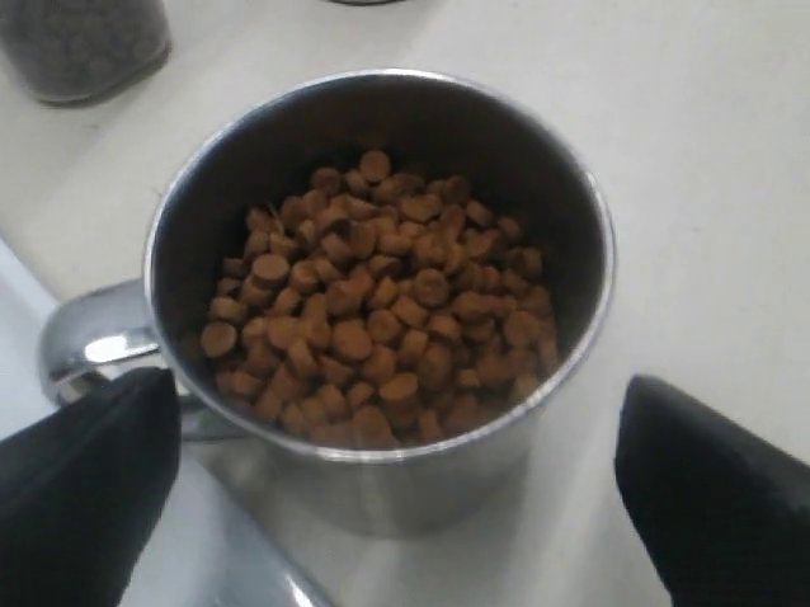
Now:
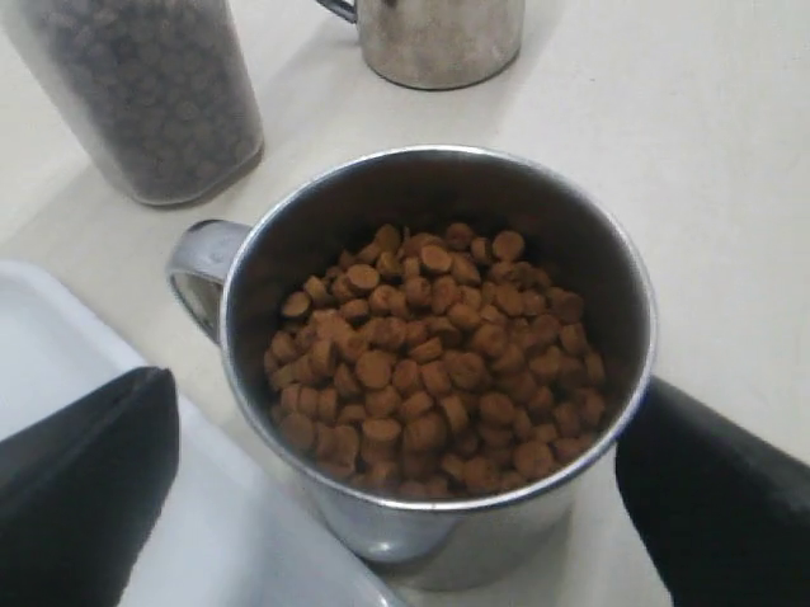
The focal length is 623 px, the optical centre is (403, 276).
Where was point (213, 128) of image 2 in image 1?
[105, 22]
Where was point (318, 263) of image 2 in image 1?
moved
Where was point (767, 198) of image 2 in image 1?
[666, 133]
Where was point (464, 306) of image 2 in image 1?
moved
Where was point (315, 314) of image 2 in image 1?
moved
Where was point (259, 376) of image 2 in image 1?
moved
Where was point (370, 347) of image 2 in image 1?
moved
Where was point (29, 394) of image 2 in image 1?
out of view
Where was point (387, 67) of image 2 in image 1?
out of view
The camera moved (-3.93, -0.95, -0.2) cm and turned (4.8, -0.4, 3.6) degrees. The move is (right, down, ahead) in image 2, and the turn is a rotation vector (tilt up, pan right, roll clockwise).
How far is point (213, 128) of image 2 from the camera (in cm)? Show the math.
In image 1: (105, 22)
Lens distortion: small
Corrected for the turn = (105, 22) rotated by (-4.8, 0.4, -3.6) degrees = (105, 100)
Shift in x = 105 − 213 = -108 px
Pixels from centre = 105 − 403 = -298 px
Depth = (focal length × move right − pixels from centre × move ahead) / shift = (623 × (-3.93) − (-298) × (-0.2)) / (-108) = (-2448.39 − 59.6) / (-108) = -2507.99 / (-108) = 23.2 cm
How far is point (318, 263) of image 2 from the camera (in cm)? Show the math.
In image 1: it moved, so can't triangulate
Depth by eye ≈ 14.6 cm
